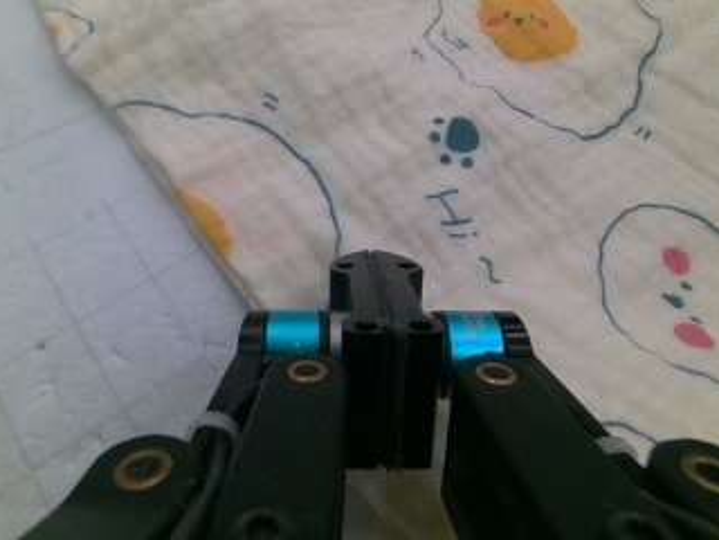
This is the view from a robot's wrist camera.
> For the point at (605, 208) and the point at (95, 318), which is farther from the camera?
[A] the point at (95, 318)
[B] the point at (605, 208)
B
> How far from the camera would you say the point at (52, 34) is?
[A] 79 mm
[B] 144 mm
B
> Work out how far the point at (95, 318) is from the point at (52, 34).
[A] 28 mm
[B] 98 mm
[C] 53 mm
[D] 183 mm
B
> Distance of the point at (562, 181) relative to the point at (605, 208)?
15 mm
